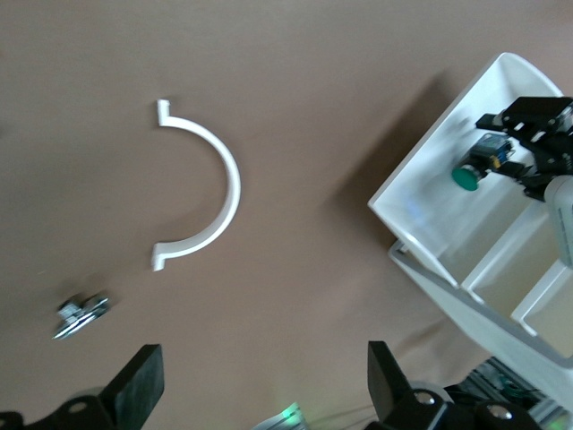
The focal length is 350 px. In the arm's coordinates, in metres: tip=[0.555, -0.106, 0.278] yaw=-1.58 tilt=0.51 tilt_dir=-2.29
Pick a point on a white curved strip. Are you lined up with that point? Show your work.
White curved strip: at (164, 250)
Spot straight below the gripper: (183, 183)
Gap right in the image: about -0.034 m
Gap up in the image: about -0.073 m
Image right, in the arm's axes = (cos(yaw), sin(yaw)) = (cos(-1.58), sin(-1.58)) = (-0.009, -1.000)
Image up, in the arm's axes = (-sin(yaw), cos(yaw)) = (1.000, -0.009)
Move = gap right * image right + gap up * image up = -0.034 * (-0.009, -1.000) + (-0.073) * (1.000, -0.009) = (-0.073, 0.035) m
Goal = tip + move = (0.555, -0.106) + (-0.073, 0.035) = (0.482, -0.071) m
Length of the move = sqrt((-0.073)^2 + 0.035^2) = 0.081 m
Lined up (within 0.02 m)? 0.081 >= 0.02, so no
